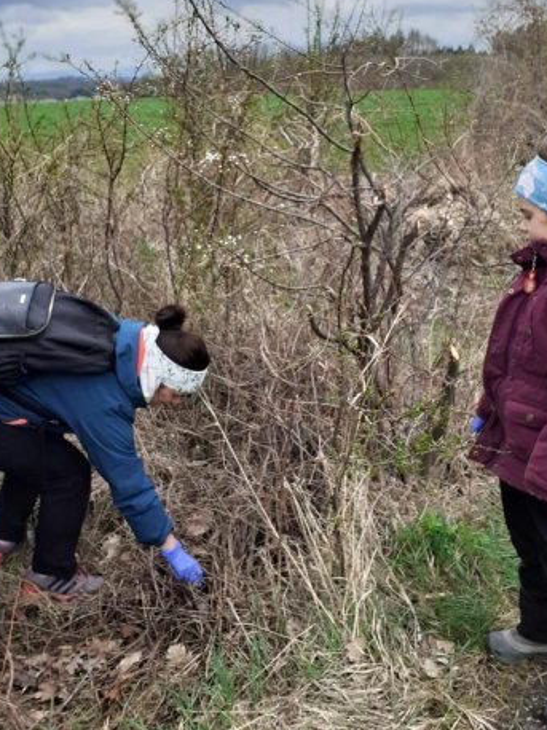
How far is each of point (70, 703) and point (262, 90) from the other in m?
2.75

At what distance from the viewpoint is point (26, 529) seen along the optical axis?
3205 millimetres

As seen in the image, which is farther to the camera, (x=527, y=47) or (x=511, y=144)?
(x=527, y=47)

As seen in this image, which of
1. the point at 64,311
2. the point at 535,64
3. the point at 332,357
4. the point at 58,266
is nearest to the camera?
the point at 64,311

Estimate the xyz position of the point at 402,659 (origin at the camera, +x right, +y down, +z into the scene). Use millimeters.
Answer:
(434, 989, 2639)

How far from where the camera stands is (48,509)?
9.86ft

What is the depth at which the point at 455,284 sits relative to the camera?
15.3ft

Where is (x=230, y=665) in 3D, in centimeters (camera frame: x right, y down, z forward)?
(-15, 102, 266)

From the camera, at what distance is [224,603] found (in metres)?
2.83

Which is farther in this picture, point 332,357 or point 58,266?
point 58,266

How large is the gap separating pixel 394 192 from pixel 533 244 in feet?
4.56

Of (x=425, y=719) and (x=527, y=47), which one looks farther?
(x=527, y=47)

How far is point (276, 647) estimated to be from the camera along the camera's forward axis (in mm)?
2691

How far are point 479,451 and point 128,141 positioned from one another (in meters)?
2.70

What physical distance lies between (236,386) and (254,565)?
2.45ft

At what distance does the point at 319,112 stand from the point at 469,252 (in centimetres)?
98

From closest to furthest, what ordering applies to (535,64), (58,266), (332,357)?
(332,357) → (58,266) → (535,64)

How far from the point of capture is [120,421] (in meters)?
2.75

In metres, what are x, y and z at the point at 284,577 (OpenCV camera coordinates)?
(0.04, 0.78, 2.87)

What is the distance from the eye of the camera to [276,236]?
13.4 feet

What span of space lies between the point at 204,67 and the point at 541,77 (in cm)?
751

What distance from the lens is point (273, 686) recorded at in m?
2.58

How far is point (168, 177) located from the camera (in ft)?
12.9
